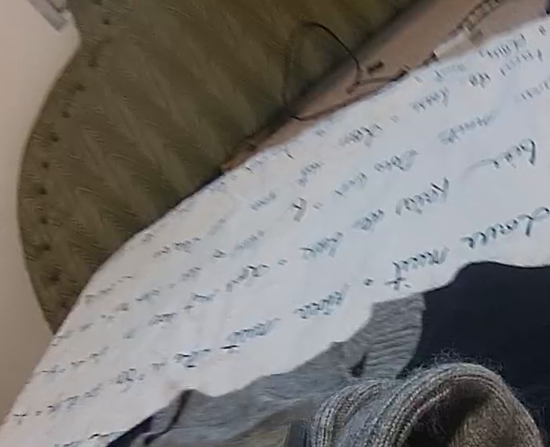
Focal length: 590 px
### How far is the point at [42, 180] from where the picture was taken? (Unit: cm) Reply in plain English.
The depth of the point at [42, 180] is 95.3 cm.

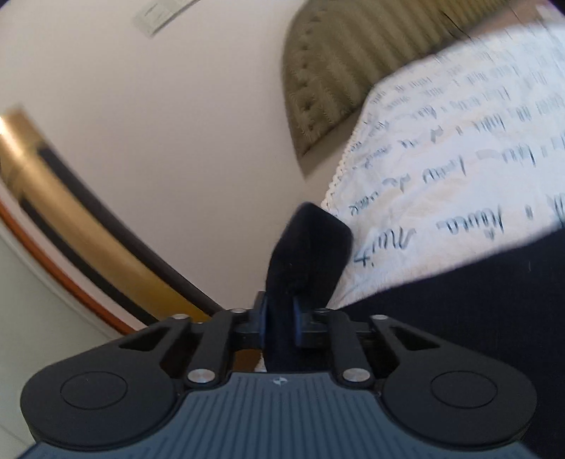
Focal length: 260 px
### How far is the point at [291, 402] from where the picture was taken? (Unit: cm) Reply in plain English.
The depth of the point at [291, 402] is 5.0 cm.

